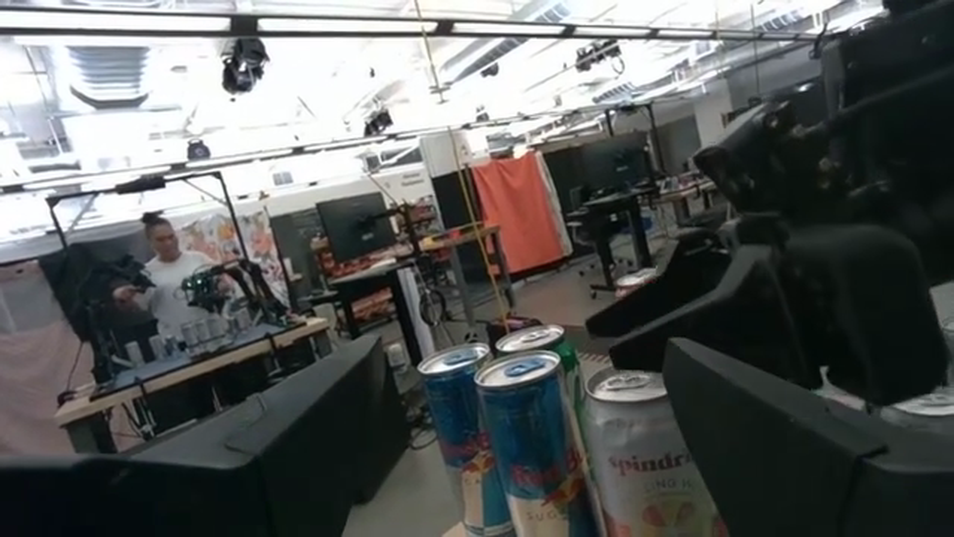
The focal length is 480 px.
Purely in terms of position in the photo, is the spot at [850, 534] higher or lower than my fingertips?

lower

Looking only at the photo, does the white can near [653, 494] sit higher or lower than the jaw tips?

lower

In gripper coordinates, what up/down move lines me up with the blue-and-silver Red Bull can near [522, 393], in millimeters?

down: 95 millimeters

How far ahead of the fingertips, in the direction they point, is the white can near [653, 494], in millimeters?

80 millimeters

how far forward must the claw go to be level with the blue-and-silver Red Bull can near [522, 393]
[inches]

5.0 inches

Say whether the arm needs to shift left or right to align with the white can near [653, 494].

right

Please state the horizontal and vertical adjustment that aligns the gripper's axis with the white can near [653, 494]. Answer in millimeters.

right: 70 millimeters, down: 119 millimeters

